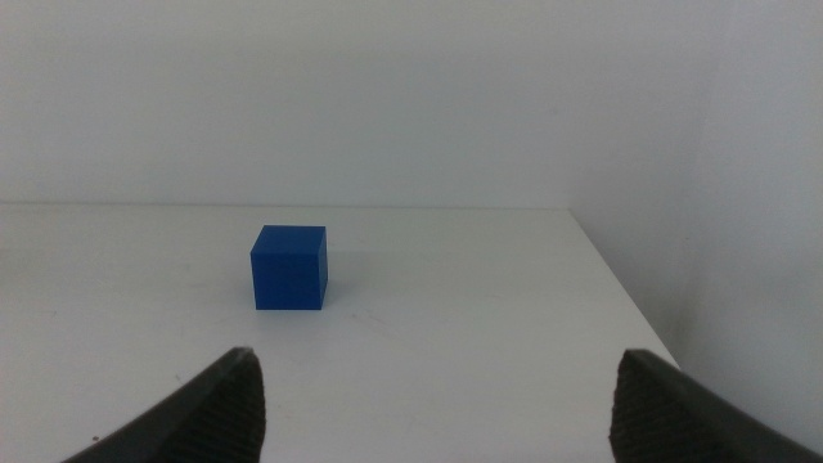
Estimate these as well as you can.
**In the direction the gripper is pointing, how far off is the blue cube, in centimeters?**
30.8 cm from the fingertips.

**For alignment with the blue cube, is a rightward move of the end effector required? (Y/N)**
N

